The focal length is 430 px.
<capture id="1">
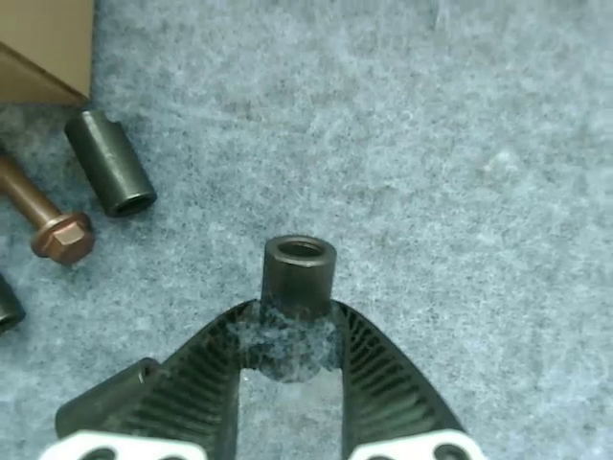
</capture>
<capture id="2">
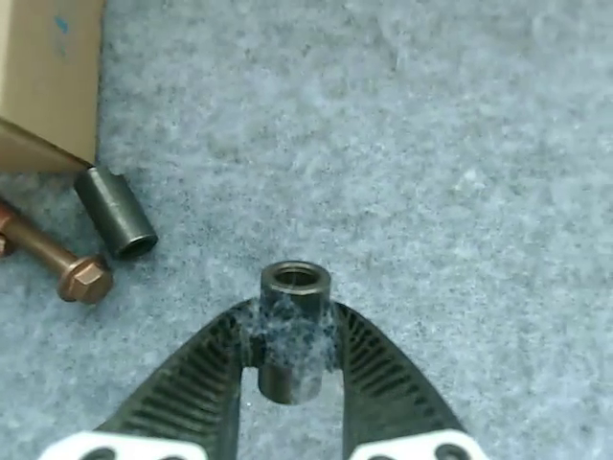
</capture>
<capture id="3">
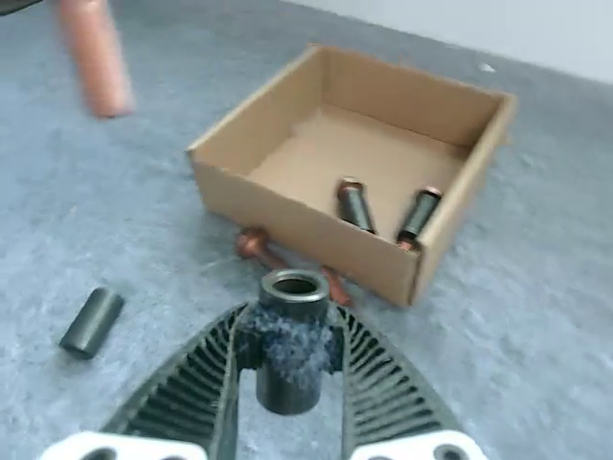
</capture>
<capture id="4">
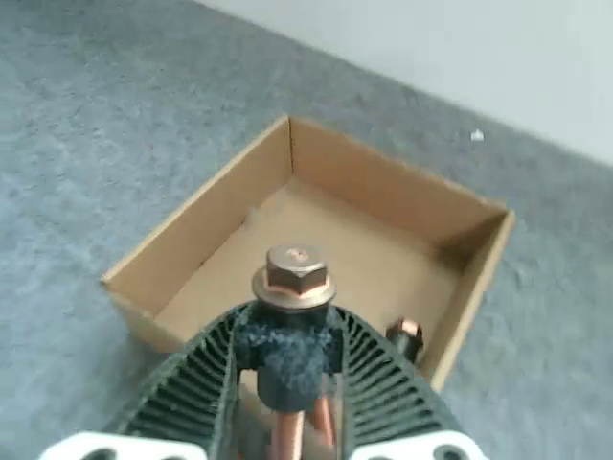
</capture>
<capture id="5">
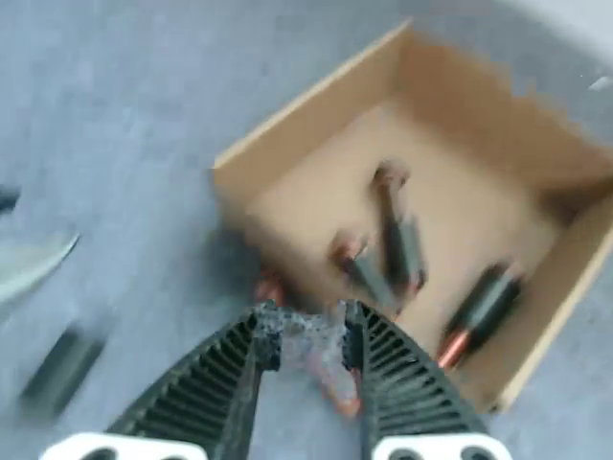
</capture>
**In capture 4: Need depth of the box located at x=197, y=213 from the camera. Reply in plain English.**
Around 23.6 cm.

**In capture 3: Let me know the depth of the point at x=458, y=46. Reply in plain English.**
About 43.9 cm.

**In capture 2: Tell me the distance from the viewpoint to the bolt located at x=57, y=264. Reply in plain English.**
That's 16.4 cm.

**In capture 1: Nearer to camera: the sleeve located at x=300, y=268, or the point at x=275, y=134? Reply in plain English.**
Should be the sleeve located at x=300, y=268.

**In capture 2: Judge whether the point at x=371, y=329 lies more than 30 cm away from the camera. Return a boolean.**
false

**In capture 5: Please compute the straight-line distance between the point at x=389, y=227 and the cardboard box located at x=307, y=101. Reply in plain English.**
It's about 7.7 cm.

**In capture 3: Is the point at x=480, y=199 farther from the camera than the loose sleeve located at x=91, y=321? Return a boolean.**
true

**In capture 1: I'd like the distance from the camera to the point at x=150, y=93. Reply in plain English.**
I'd estimate 16.2 cm.

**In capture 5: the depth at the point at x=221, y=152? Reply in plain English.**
Looks like 25.3 cm.

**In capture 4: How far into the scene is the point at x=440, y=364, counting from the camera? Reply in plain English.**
Somewhere near 17.9 cm.

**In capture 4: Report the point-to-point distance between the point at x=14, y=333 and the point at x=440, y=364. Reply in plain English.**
It's about 22.1 cm.

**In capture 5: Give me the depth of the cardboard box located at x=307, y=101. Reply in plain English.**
21.7 cm.

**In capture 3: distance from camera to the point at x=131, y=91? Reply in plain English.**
It's 41.1 cm away.

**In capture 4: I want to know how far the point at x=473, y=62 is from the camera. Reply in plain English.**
It's roughly 35.8 cm from the lens.

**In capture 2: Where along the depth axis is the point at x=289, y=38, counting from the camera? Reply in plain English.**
Around 18.4 cm.

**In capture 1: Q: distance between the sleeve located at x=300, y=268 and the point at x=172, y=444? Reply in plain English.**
approx 4.5 cm

